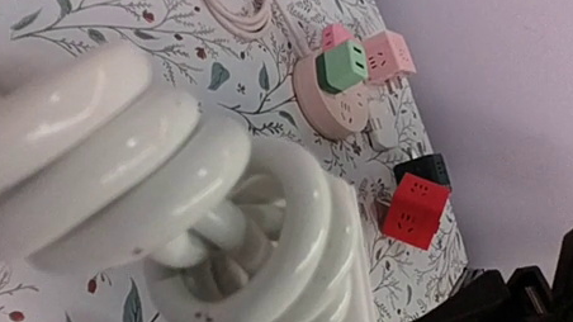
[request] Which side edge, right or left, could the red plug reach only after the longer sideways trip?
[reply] Left.
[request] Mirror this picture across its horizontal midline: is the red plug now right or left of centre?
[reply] Right.
